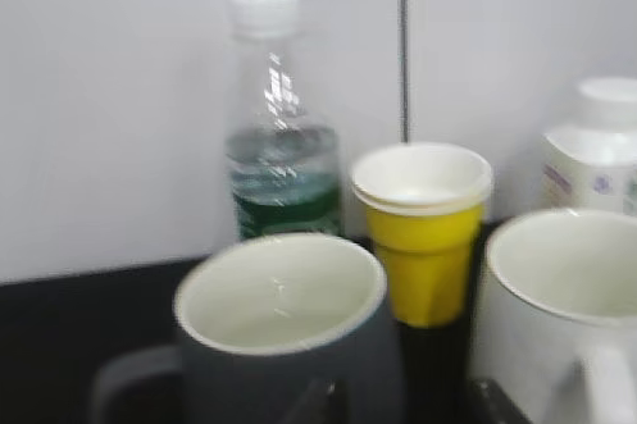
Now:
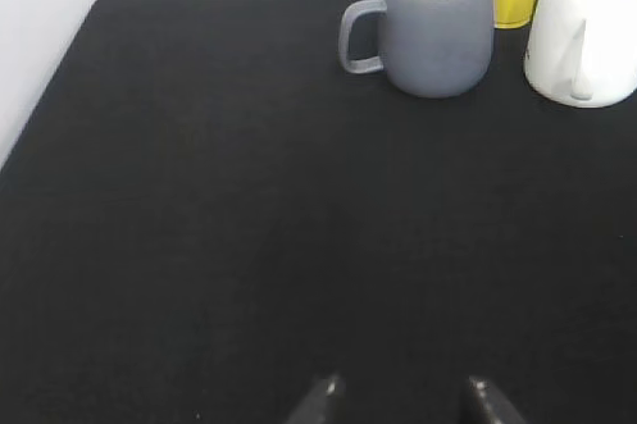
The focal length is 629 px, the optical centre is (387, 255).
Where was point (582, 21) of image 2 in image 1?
[575, 365]
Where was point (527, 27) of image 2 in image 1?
[460, 321]
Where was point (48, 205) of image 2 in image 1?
out of view
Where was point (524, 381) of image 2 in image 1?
out of view
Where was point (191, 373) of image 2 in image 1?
out of view
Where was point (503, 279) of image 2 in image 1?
out of view
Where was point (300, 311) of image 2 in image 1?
out of view
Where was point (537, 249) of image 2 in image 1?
out of view
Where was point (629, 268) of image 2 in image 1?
out of view
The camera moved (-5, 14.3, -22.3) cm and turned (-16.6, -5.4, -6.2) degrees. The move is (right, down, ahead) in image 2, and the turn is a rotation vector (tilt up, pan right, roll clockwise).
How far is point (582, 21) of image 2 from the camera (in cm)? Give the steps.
Match in image 1: (575, 365)
Lens distortion: small
Without the rotation = (575, 365) rotated by (16.6, 5.4, 6.2) degrees = (635, 206)
Parallax in y = 206 - 21 = 185 px
Pixels from centre = 206 - 255 = -49 px
Depth = (focal length · move down - pixels from centre · move ahead) / parallax = (629 · 14.3 - (-49) · (-22.3)) / 185 = (8994.7 - 1092.7) / 185 = 7902 / 185 = 42.7 cm
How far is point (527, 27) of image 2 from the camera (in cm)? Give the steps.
Match in image 1: (460, 321)
Lens distortion: small
Without the rotation = (460, 321) rotated by (16.6, 5.4, 6.2) degrees = (525, 148)
Parallax in y = 148 - 27 = 121 px
Pixels from centre = 148 - 255 = -107 px
Depth = (focal length · move down - pixels from centre · move ahead) / parallax = (629 · 14.3 - (-107) · (-22.3)) / 121 = (8994.7 - 2386.1) / 121 = 6608.6 / 121 = 54.6 cm
